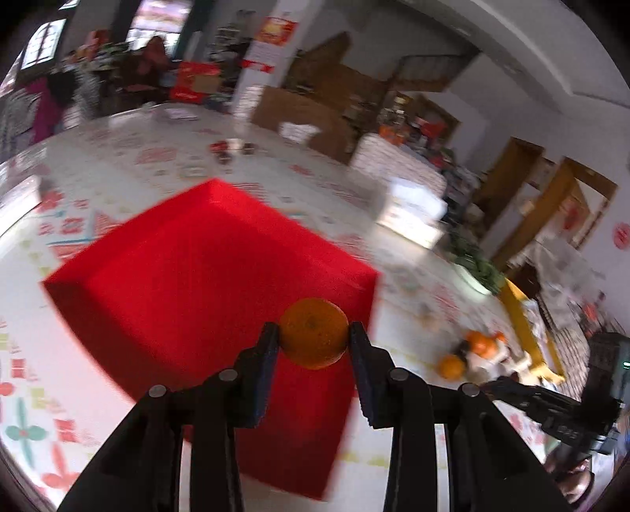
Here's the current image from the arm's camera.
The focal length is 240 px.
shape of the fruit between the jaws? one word Round
Compared to the surface at (314, 304), how much farther from the lens is the surface at (154, 249) (cm)? Format: JSON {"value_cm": 7.5}
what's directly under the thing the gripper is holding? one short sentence The red tray is under the held fruit.
Is the round dimpled orange at (314, 333) nearer the camera than the smooth red tray at (165, 284), or is it the reverse? Format: JSON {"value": "round dimpled orange"}
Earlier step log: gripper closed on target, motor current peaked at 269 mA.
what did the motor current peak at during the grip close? 269 mA
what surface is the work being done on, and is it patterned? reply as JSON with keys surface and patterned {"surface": "table", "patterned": true}
Of the two, the surface at (491, 212) and the surface at (262, 304), which is closest to the camera? Format: JSON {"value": "surface at (262, 304)"}
